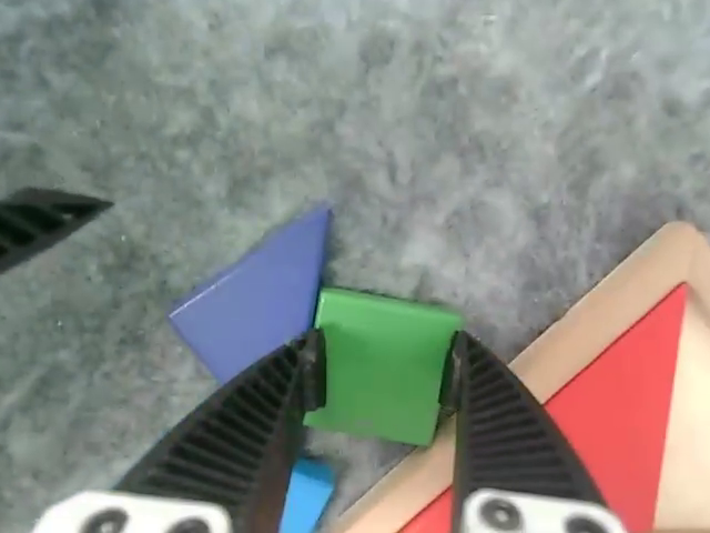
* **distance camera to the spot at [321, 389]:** 11.9cm.
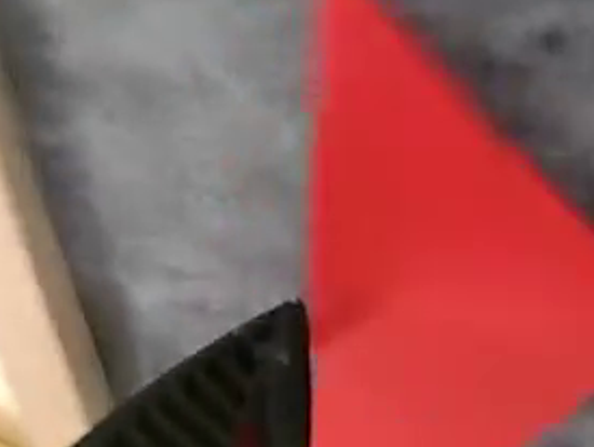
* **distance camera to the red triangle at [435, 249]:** 13.1cm.
